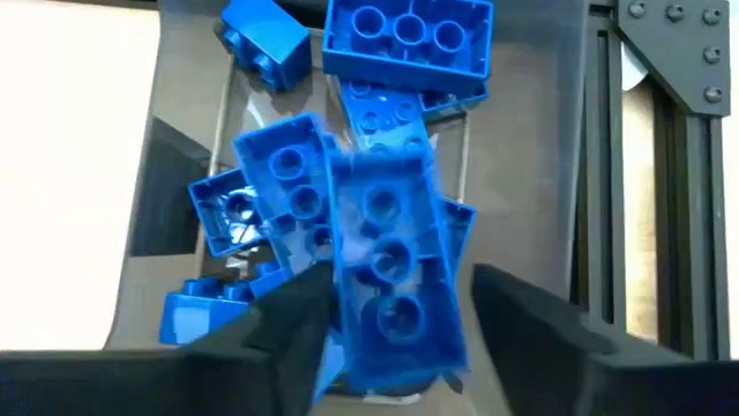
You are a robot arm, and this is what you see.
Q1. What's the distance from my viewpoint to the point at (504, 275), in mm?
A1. 93 millimetres

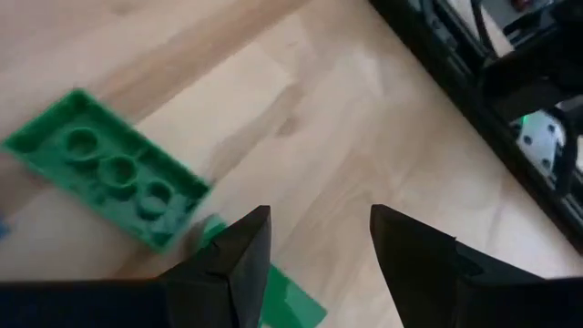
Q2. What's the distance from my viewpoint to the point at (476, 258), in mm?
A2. 67 millimetres

